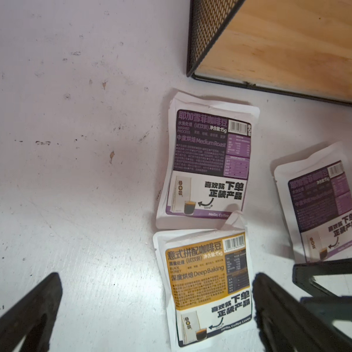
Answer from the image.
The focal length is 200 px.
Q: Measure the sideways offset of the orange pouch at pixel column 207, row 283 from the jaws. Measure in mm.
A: 49 mm to the right
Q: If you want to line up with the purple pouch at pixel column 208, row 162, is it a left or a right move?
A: Right
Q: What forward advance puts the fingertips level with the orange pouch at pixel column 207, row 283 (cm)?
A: Approximately 5.8 cm
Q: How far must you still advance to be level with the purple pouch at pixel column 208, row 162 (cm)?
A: Approximately 11.1 cm
